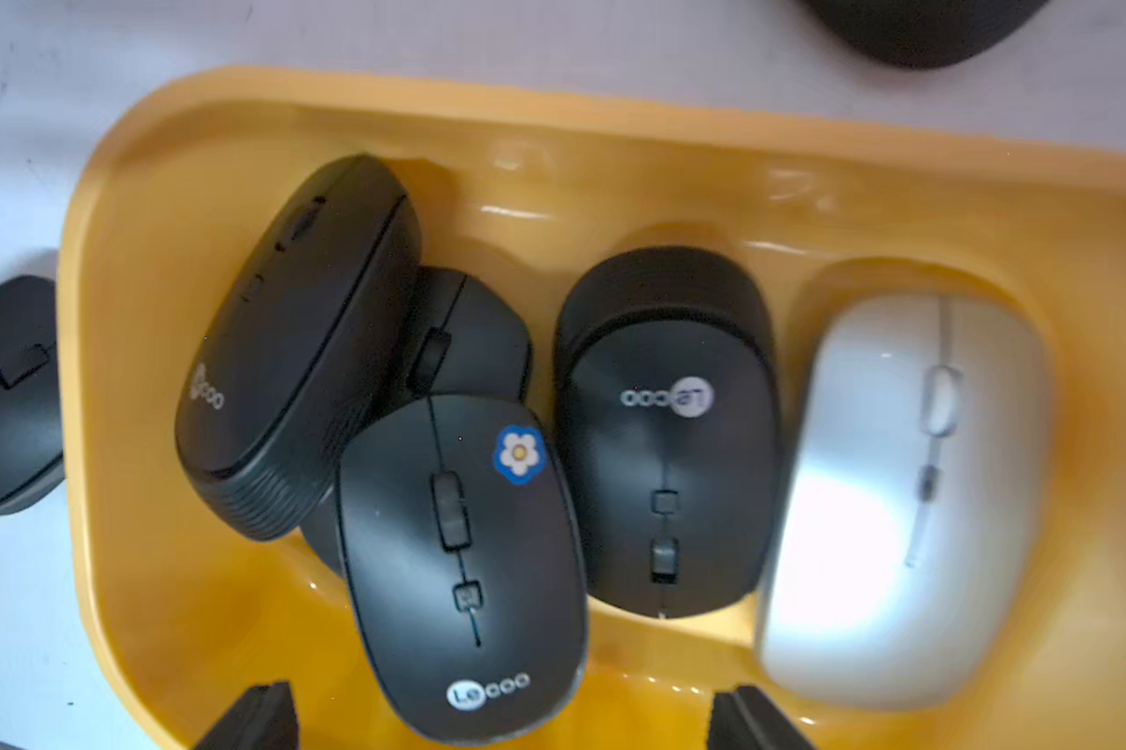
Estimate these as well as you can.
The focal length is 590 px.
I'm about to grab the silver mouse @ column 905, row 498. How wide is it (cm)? 5.8 cm.
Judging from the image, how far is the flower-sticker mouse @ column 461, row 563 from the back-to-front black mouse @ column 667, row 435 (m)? 0.059 m.
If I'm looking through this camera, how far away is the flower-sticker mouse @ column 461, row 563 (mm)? 144 mm.
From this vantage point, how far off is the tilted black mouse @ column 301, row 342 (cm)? 14.1 cm.
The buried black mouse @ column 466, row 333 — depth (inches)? 6.4 in.
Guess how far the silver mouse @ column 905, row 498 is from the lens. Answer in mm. 145 mm.
